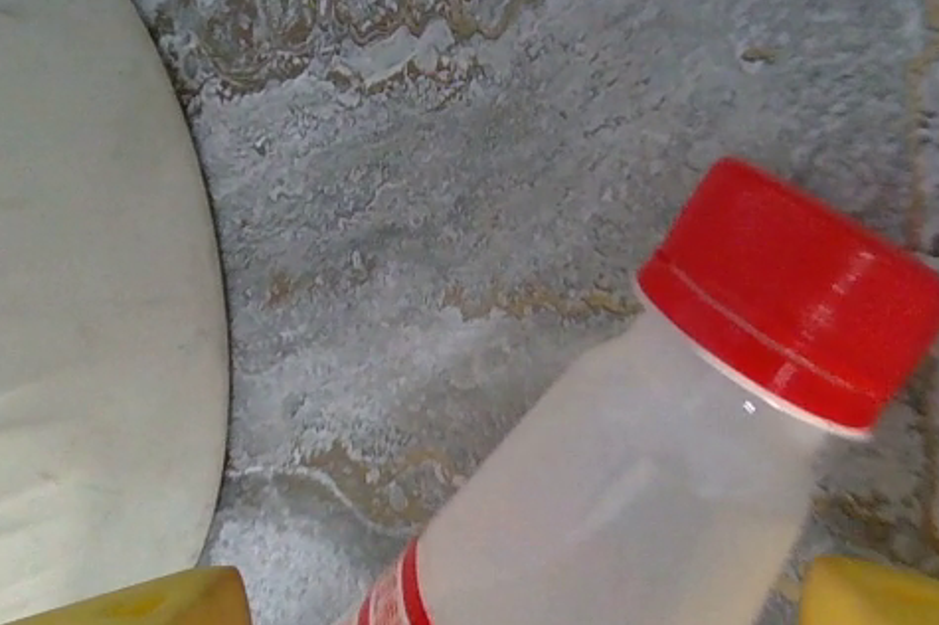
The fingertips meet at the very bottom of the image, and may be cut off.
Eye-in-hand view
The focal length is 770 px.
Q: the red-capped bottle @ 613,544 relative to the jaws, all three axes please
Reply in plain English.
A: Roughly 0.9 centimetres to the right, 1.5 centimetres up and 0.7 centimetres back.
